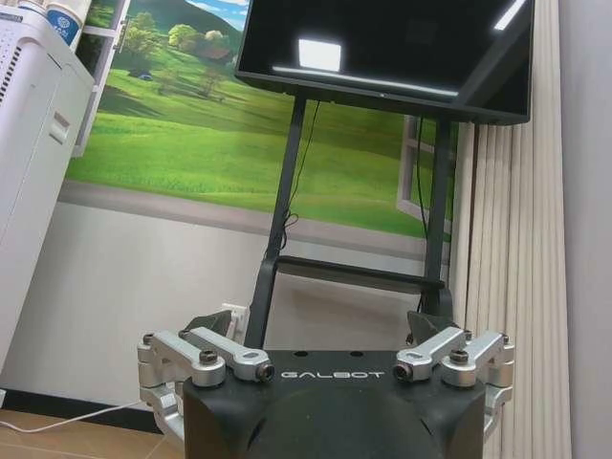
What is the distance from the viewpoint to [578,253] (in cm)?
117.7

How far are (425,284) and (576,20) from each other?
3.948 feet

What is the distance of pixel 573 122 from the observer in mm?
1287

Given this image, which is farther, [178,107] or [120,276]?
[178,107]

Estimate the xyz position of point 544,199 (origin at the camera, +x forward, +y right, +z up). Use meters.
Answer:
(1.225, 0.811, 0.112)

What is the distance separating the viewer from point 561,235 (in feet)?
3.940

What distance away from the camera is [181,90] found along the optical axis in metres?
1.392

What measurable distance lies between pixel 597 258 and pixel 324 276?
823 mm

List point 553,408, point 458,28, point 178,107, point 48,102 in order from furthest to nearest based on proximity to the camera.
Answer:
point 178,107 > point 458,28 > point 553,408 > point 48,102

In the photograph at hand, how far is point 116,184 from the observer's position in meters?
1.308

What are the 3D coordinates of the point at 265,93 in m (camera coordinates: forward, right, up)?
(1.406, -0.133, 0.529)

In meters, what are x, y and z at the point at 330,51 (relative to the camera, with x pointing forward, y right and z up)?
(1.183, 0.095, 0.581)

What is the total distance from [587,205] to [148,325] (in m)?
1.468

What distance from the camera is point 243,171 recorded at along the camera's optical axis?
1.342 metres

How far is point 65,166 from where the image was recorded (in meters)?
1.091

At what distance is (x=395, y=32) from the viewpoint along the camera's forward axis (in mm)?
1196

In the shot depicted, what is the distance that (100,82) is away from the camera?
138.0 centimetres

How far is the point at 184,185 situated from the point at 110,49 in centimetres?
62.3

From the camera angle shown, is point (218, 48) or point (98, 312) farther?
point (218, 48)

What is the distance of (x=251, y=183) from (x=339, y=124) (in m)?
0.401

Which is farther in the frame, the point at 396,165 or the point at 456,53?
the point at 396,165

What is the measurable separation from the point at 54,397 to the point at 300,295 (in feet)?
2.754

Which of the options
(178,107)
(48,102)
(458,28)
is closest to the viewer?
(48,102)
